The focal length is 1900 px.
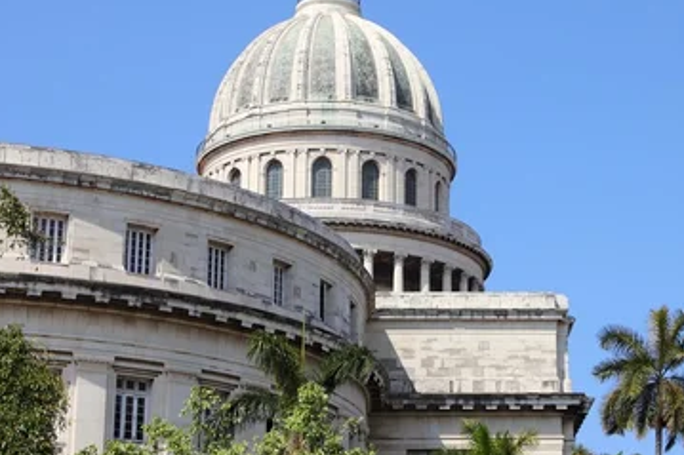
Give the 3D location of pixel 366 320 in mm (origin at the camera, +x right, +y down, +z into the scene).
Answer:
(949, 3575, 72938)

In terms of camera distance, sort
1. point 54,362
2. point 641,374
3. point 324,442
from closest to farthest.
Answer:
point 324,442 → point 54,362 → point 641,374

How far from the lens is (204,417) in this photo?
5493 cm

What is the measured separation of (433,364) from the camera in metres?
73.8

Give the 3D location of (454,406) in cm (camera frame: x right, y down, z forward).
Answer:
(427, 680, 7219)

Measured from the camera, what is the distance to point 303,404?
4139 centimetres

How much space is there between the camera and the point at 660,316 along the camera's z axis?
65.5 m

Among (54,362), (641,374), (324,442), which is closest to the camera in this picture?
(324,442)

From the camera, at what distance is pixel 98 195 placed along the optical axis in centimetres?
5646

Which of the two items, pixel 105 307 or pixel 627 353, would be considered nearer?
pixel 105 307

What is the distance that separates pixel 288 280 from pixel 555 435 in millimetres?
15444

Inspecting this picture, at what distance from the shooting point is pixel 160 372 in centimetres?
5624

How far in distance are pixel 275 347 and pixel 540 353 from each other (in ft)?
96.8

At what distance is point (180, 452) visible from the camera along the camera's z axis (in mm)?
39636

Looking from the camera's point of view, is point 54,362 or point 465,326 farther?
point 465,326

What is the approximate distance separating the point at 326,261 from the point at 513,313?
12.0m

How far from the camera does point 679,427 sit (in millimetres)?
64798

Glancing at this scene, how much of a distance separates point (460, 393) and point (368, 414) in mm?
3784

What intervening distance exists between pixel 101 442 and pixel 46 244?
19.3ft

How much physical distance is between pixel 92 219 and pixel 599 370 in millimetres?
19786

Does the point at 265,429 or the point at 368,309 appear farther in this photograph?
the point at 368,309

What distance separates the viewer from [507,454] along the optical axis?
52.5 metres

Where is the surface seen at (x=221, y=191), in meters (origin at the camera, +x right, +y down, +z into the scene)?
(-3.74, -1.13, 59.56)
